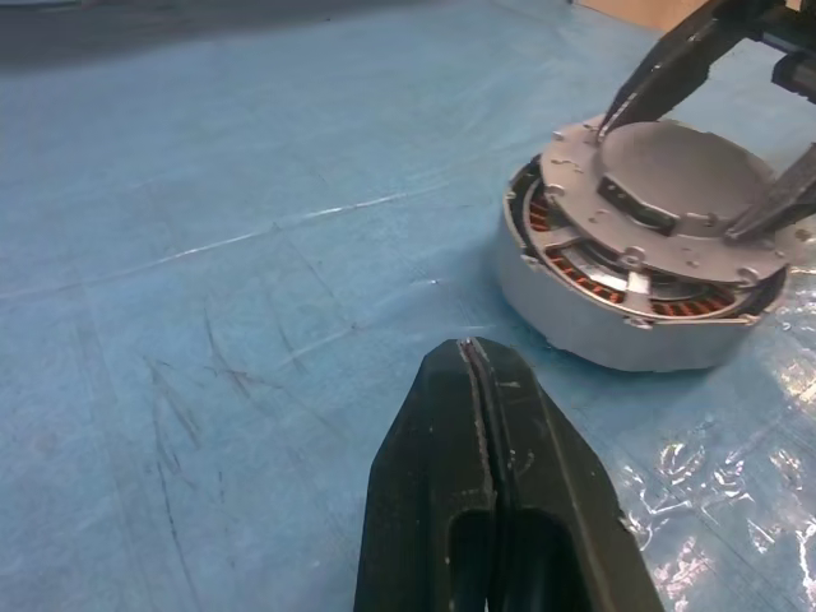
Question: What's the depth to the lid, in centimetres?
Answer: 16.7cm.

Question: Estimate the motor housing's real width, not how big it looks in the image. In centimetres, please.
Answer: I'd put it at 9.2cm.

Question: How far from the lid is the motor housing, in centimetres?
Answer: Approximately 5.4cm.

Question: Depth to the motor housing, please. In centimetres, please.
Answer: Close to 15.4cm.

